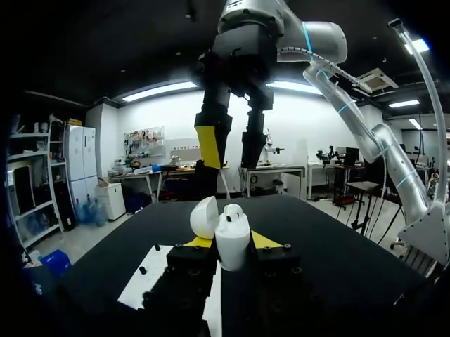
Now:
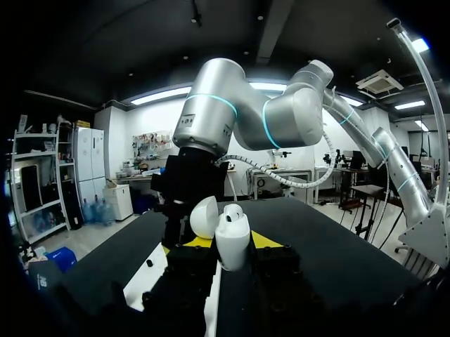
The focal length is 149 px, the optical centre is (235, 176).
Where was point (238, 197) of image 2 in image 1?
[231, 194]
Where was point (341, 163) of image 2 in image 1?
[334, 160]
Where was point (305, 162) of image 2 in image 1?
[298, 158]
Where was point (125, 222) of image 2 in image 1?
[118, 221]
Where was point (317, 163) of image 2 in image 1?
[310, 159]
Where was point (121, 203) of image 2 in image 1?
[113, 203]
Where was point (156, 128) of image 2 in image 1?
[148, 125]
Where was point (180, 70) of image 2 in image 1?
[172, 66]
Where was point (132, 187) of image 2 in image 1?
[124, 185]
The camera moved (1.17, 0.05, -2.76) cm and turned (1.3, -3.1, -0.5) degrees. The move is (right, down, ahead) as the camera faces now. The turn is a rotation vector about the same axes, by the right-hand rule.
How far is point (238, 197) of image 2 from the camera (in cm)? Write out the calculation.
Match in image 1: (231, 194)
Lens distortion: small
Corrected for the turn = (231, 194) rotated by (-1.3, 3.1, 0.5) degrees = (239, 197)
Shift in x = 239 - 238 = 1 px, too small to triangulate
Depth ≈ 316.6 cm
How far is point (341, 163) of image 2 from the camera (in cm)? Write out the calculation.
Match in image 1: (334, 160)
Lens distortion: too large to triangulate
Depth ≈ 268.5 cm
